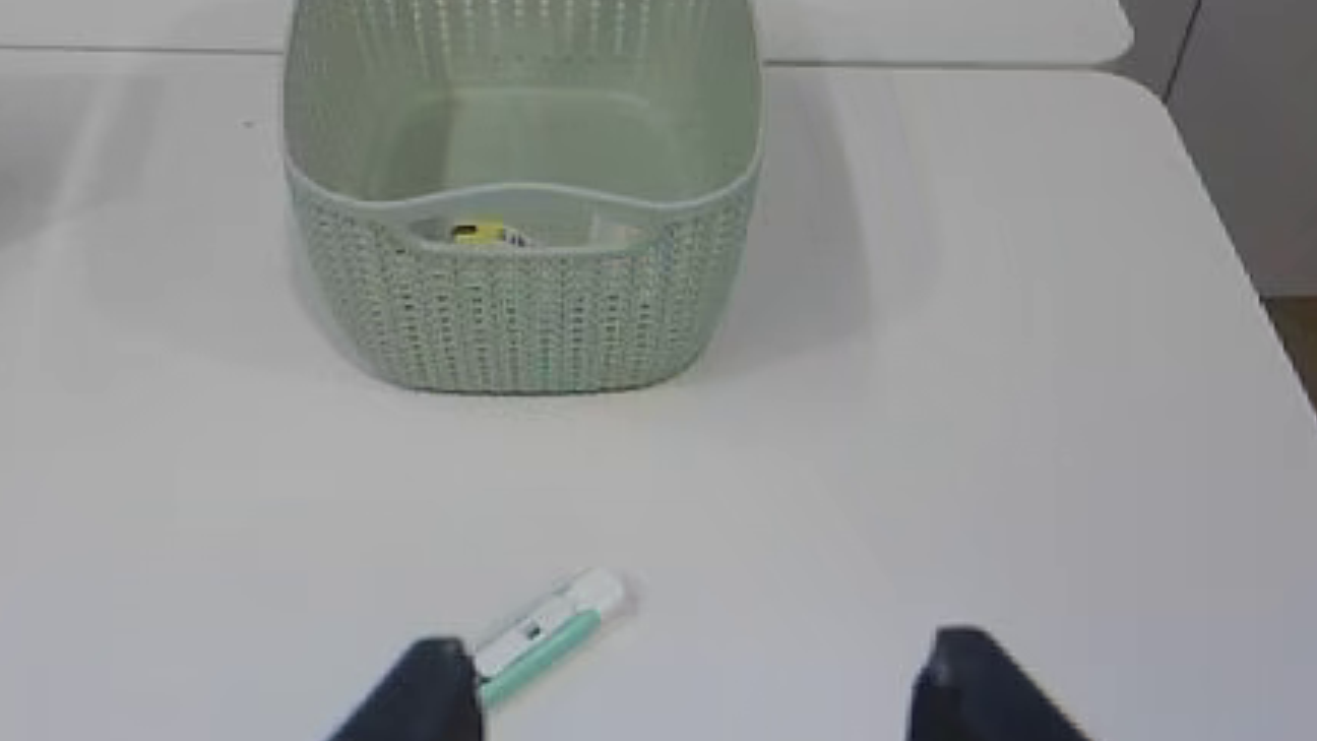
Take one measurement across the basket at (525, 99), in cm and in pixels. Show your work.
True size ≈ 15.7 cm
Opposite edges: (285, 120), (760, 120)
Size in pixels = 760 - 285 = 475 px
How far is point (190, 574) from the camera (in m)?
0.447
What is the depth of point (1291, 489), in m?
0.495
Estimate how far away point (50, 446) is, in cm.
48.0
